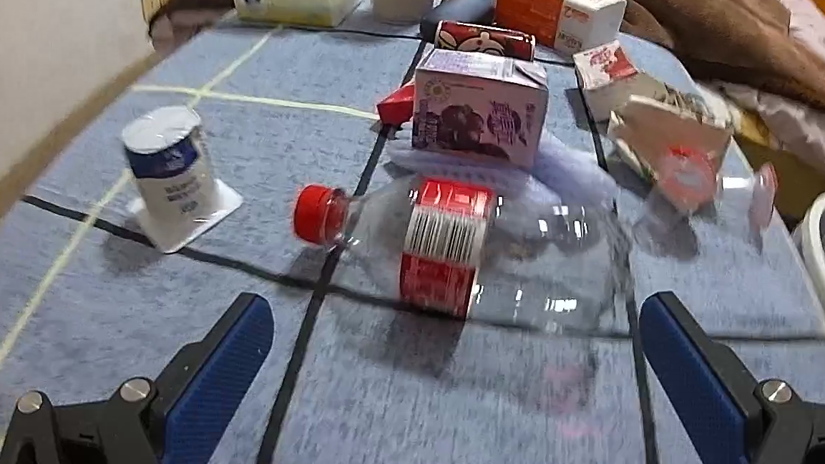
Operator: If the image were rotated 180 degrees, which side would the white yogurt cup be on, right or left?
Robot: right
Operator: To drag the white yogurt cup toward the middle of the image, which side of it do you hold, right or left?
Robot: right
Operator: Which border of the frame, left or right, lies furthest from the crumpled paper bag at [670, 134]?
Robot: left
